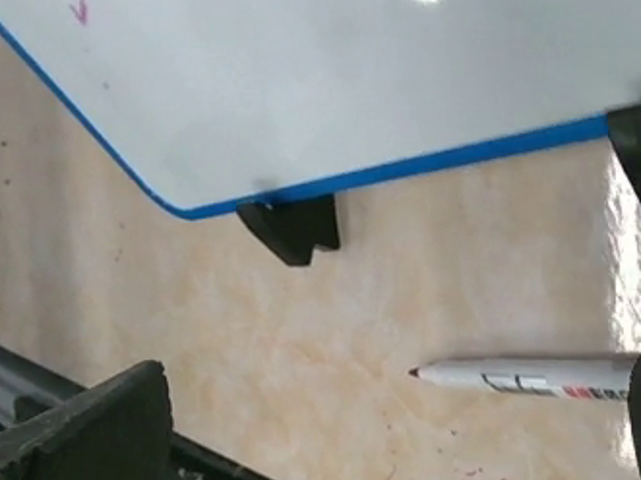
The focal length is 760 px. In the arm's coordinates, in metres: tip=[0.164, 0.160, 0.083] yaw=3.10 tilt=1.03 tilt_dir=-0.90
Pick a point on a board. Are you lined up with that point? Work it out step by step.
Board: at (287, 2)
Spot straight below the gripper: (619, 316)
Gap right in the picture ≈ -0.058 m
Gap up in the picture ≈ 0.080 m
Picture right, in the arm's axes = (cos(yaw), sin(yaw)) = (cos(3.10), sin(3.10)) = (-0.999, 0.042)
Picture up, in the arm's axes = (-sin(yaw), cos(yaw)) = (-0.042, -0.999)
Move = gap right · picture right + gap up · picture up = -0.058 · (-0.999, 0.042) + 0.080 · (-0.042, -0.999) = (0.055, -0.082) m
Target = tip + move = (0.164, 0.160) + (0.055, -0.082) = (0.219, 0.078) m
Length of the move = √(0.055² + (-0.082)²) = 0.099 m
Lined up (within 0.02 m)? 0.099 ≥ 0.02, so no
